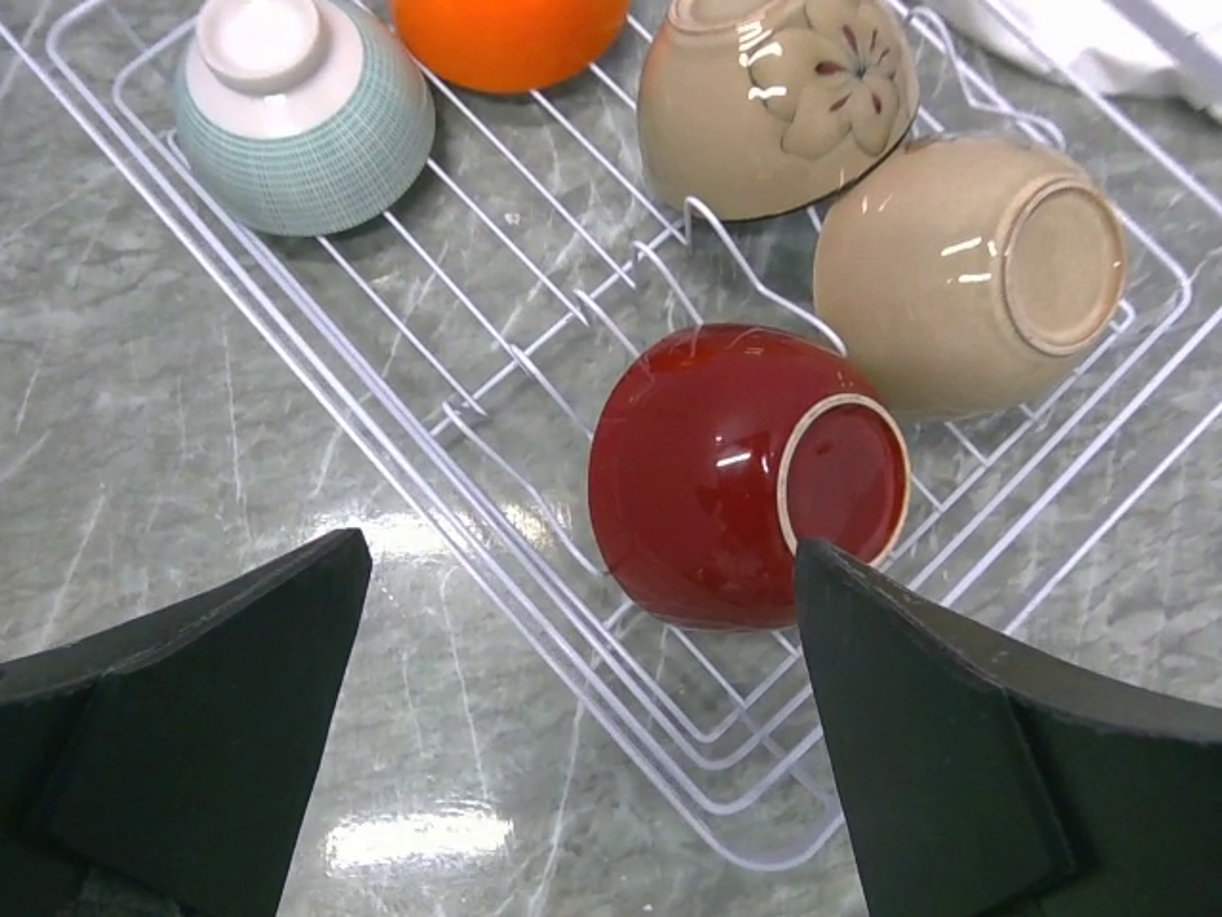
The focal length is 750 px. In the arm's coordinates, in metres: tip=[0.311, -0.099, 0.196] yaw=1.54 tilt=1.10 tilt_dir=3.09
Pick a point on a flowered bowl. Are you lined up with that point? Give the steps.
Flowered bowl: at (774, 100)
Spot straight below the gripper: (574, 595)
Gap right in the picture: about 0.064 m
Gap up in the picture: about 0.163 m
Picture right, in the arm's axes = (cos(yaw), sin(yaw)) = (cos(1.54), sin(1.54)) = (0.031, 1.000)
Picture up, in the arm's axes = (-sin(yaw), cos(yaw)) = (-1.000, 0.031)
Move = gap right * picture right + gap up * picture up = 0.064 * (0.031, 1.000) + 0.163 * (-1.000, 0.031) = (-0.161, 0.069) m
Goal = tip + move = (0.311, -0.099) + (-0.161, 0.069) = (0.150, -0.030) m
Length of the move = sqrt((-0.161)^2 + 0.069^2) = 0.175 m
Lined up (within 0.02 m)? 0.175 >= 0.02, so no
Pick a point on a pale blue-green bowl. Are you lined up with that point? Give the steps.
Pale blue-green bowl: at (325, 180)
Spot straight below the gripper: (574, 595)
Gap right in the picture: about -0.108 m
Gap up in the picture: about 0.165 m
Picture right, in the arm's axes = (cos(yaw), sin(yaw)) = (cos(1.54), sin(1.54)) = (0.031, 1.000)
Picture up, in the arm's axes = (-sin(yaw), cos(yaw)) = (-1.000, 0.031)
Move = gap right * picture right + gap up * picture up = -0.108 * (0.031, 1.000) + 0.165 * (-1.000, 0.031) = (-0.168, -0.103) m
Goal = tip + move = (0.311, -0.099) + (-0.168, -0.103) = (0.143, -0.202) m
Length of the move = sqrt((-0.168)^2 + (-0.103)^2) = 0.197 m
Lined up (within 0.02 m)? 0.197 >= 0.02, so no
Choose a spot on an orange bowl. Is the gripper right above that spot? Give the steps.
Orange bowl: at (489, 46)
Spot straight below the gripper: (574, 595)
Gap right in the picture: about -0.043 m
Gap up in the picture: about 0.234 m
Picture right, in the arm's axes = (cos(yaw), sin(yaw)) = (cos(1.54), sin(1.54)) = (0.031, 1.000)
Picture up, in the arm's axes = (-sin(yaw), cos(yaw)) = (-1.000, 0.031)
Move = gap right * picture right + gap up * picture up = -0.043 * (0.031, 1.000) + 0.234 * (-1.000, 0.031) = (-0.235, -0.036) m
Goal = tip + move = (0.311, -0.099) + (-0.235, -0.036) = (0.076, -0.135) m
Length of the move = sqrt((-0.235)^2 + (-0.036)^2) = 0.238 m
Lined up (within 0.02 m)? 0.238 >= 0.02, so no
